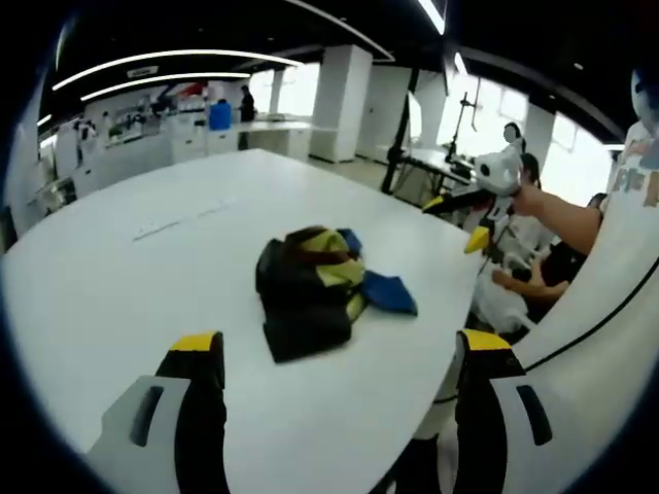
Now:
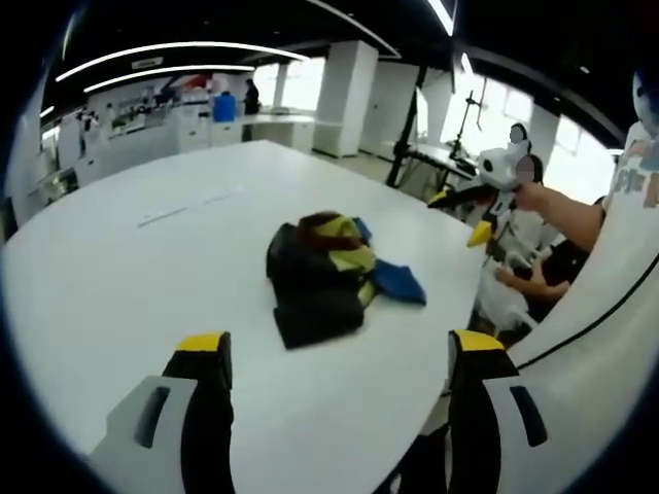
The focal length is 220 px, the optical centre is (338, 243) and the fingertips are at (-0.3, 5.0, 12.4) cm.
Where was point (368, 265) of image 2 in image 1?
[356, 278]
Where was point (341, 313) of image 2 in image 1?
[329, 326]
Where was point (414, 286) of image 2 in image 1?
[405, 297]
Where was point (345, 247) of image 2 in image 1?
[332, 261]
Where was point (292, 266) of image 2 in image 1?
[279, 282]
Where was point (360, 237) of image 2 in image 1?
[348, 250]
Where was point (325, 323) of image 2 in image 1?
[314, 338]
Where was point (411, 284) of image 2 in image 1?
[402, 295]
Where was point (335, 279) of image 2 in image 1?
[322, 294]
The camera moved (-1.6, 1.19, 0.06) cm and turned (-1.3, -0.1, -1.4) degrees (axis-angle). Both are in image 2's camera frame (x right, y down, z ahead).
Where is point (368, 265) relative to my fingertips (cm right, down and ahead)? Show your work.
Same point in image 1: (356, 278)
Lens distortion: small
Without the rotation = (356, 278) rotated by (1.3, 0.1, 1.4) degrees = (356, 273)
Shift in x = 356 - 368 = -12 px
Pixels from centre = 356 - 338 = 18 px
Depth = (focal length · move right - pixels from centre · move ahead) / shift = (220 · (-1.6) - 18 · 0.06) / (-12) = (-352 - 1.08) / (-12) = -353.08 / (-12) = 29.4 cm
Right of the camera = (x - centre x) · depth / focal length = (368 - 338) · 29.4 / 220 = 4.0 cm
Down from the camera = (y - centre y) · depth / focal length = (265 - 243) · 29.4 / 220 = 2.9 cm
From the fingertips = (right, down, depth) - fingertips = (4.0, 2.9, 29.4) - (-0.3, 5.0, 12.4) = (4.3, -2.1, 17.0) cm
Between the fingers? no
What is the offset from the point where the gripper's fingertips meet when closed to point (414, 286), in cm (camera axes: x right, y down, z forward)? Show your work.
Same point in image 1: (405, 297)
Lens distortion: too large to triangulate
Depth ≈ 31.6 cm
Right of the camera ≈ 11.6 cm
Down from the camera ≈ 6.6 cm
From the fingertips = (right, down, depth) - fingertips = (11.6, 6.6, 31.6) - (-0.3, 5.0, 12.4) = (11.9, 1.6, 19.2) cm
Between the fingers? no
